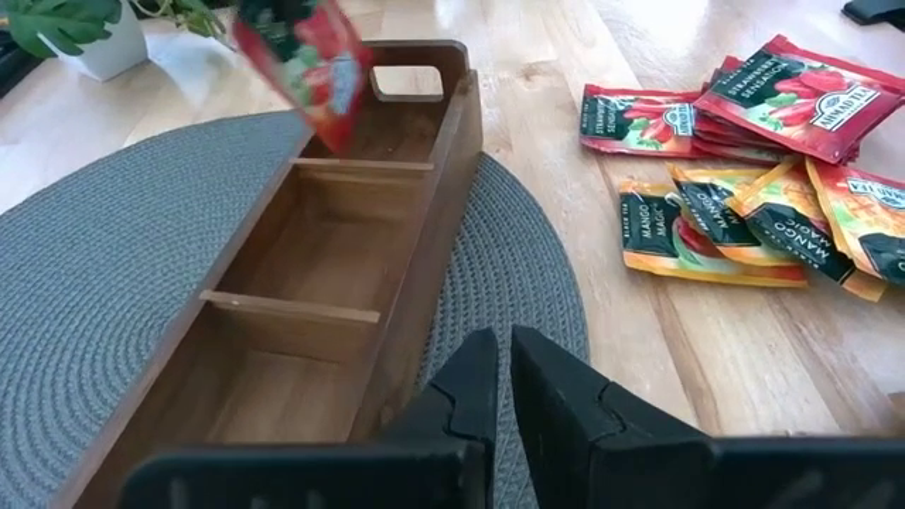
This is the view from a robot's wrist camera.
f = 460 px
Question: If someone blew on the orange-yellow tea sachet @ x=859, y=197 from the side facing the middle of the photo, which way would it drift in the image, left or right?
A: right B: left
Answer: A

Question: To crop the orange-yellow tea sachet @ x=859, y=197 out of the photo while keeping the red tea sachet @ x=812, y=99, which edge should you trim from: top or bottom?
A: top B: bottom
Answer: B

